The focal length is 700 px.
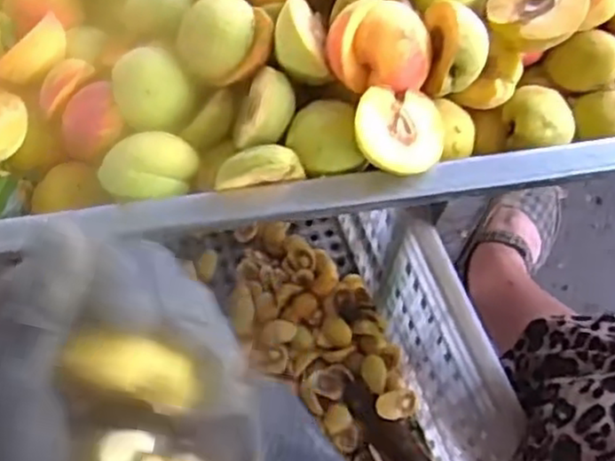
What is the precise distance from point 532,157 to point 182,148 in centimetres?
22.7

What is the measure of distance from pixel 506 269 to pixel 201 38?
46.6 cm

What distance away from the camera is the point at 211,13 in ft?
1.545

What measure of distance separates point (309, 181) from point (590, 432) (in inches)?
9.47

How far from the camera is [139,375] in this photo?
256 millimetres

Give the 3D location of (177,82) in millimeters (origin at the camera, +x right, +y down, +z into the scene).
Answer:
(-89, -101, 473)

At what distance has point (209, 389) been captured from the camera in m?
0.272

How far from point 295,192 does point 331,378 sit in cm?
41.6

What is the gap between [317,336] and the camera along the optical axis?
857mm

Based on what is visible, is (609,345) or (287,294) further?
(287,294)

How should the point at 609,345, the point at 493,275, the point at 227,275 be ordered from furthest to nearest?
1. the point at 227,275
2. the point at 493,275
3. the point at 609,345

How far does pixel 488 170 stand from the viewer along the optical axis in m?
0.463

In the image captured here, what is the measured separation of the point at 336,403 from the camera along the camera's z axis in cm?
82.0

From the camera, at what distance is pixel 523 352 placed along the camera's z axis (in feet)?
2.125

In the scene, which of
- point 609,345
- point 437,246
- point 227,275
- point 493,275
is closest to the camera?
point 609,345

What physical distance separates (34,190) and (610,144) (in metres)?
0.393

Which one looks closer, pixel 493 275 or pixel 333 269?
pixel 493 275

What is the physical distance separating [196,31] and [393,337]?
0.494 m

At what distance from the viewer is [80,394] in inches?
10.36

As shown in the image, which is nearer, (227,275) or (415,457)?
(415,457)

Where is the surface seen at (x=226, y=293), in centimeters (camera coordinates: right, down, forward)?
(-10.3, 8.0, 89.7)

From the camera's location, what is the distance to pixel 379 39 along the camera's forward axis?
1.459 feet

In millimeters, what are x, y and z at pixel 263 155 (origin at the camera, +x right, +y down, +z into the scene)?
(-27, -46, 430)
